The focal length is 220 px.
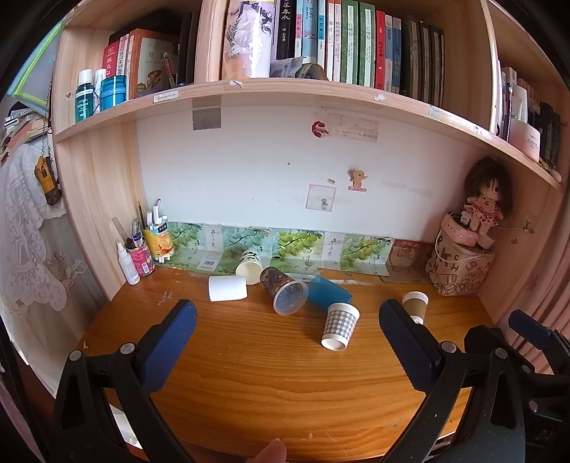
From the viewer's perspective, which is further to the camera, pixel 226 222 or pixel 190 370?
pixel 226 222

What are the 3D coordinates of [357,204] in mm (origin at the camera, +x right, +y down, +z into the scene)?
(193, -92, 566)

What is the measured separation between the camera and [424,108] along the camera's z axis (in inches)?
7.16

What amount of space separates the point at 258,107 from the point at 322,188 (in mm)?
264

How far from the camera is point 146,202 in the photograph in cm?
60.7

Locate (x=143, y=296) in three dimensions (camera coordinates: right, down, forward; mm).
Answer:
(-387, 157, 490)

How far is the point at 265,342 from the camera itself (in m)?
0.421

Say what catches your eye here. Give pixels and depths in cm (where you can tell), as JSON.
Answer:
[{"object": "pen holder", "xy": [158, 242], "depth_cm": 56.8}, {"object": "grey checked cup", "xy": [339, 326], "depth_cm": 39.7}, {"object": "blue cup", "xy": [328, 290], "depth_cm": 48.8}, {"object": "white patterned cup", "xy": [249, 267], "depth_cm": 54.8}, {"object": "bookshelf", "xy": [285, 92]}, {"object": "brown paper cup", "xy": [414, 307], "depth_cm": 43.4}]

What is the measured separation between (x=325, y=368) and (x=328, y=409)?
91 mm

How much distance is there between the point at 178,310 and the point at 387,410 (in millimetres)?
413

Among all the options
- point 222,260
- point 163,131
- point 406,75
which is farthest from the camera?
point 222,260

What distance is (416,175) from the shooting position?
50.3 cm

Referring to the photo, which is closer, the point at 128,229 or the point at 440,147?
the point at 440,147

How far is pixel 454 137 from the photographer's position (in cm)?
41.9

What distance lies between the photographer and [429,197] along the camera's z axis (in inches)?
20.80

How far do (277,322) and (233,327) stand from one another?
0.327ft

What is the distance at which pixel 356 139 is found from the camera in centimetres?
47.8

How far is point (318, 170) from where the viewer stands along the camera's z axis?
0.529 m
